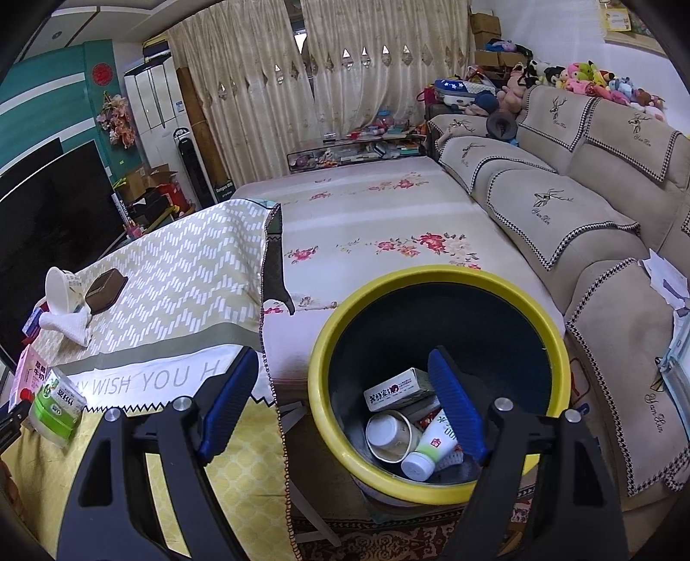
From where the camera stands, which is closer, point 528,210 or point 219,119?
point 528,210

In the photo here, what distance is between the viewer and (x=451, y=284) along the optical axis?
27.3 cm

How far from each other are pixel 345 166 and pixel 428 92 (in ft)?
3.576

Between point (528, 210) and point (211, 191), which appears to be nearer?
point (528, 210)

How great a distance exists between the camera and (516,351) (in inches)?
9.13

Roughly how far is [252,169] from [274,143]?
1.227 ft

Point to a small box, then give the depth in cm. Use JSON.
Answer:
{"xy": [397, 391], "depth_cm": 29.7}

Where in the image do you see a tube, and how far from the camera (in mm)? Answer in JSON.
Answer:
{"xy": [431, 447], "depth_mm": 263}

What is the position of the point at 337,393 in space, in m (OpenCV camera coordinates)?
(-0.005, 0.104, 0.235)

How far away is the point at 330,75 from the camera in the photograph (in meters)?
2.001

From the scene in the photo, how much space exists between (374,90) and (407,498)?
281.2cm

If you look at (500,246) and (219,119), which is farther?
(219,119)

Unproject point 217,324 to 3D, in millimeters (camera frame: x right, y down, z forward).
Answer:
(-107, 36, 209)

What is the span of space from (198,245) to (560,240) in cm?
95.8

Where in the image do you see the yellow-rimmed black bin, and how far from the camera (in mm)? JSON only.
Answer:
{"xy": [328, 345], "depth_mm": 231}

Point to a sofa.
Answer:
(582, 207)

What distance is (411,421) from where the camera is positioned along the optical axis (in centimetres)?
31.2

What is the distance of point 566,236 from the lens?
61.8cm

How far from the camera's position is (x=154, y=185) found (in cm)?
172.0

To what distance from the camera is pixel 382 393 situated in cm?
30.5

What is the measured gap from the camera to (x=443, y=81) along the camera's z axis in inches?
60.27

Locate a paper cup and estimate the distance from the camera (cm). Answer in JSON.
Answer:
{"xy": [393, 434], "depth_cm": 28.9}
